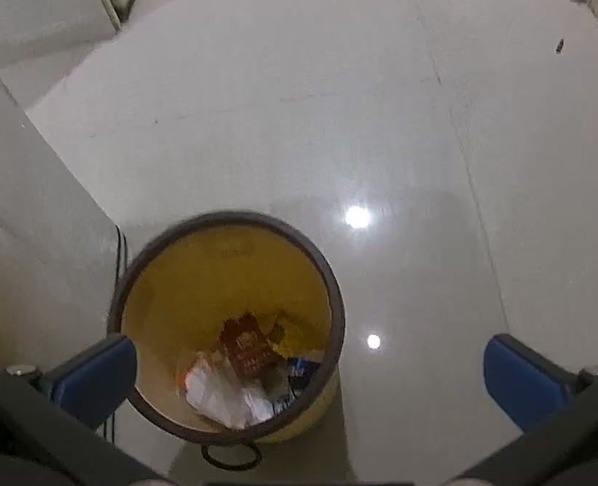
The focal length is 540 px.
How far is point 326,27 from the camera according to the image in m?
1.047

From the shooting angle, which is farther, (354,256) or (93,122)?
(93,122)

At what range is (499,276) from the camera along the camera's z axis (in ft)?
2.509

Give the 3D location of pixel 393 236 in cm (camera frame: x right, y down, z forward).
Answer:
(14.5, -1.0, 82.1)

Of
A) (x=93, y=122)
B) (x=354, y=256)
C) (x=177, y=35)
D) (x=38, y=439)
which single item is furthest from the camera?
(x=177, y=35)

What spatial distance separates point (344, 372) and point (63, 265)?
0.407m

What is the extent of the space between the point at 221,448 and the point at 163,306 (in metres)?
0.234

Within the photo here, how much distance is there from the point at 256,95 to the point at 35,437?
970mm

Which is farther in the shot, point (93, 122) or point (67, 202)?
point (93, 122)

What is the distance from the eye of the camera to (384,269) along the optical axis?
80.0cm

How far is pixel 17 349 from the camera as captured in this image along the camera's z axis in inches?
20.55

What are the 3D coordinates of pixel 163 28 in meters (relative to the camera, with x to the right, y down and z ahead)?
(-0.310, -0.479, 1.124)

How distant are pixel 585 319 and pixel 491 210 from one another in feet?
0.746

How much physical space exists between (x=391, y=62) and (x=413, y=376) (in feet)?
1.930

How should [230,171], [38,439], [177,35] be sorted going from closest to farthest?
[38,439] < [230,171] < [177,35]

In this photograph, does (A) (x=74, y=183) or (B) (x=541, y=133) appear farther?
(B) (x=541, y=133)

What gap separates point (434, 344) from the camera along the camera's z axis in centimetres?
73.8

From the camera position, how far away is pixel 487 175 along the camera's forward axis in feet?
2.764

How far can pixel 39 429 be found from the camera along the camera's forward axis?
0.071 m

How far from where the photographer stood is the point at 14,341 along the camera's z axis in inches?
20.29

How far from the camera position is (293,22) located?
107.0 centimetres

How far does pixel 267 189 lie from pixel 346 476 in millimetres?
471

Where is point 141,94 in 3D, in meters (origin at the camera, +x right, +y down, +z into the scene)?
(-0.322, -0.297, 1.036)
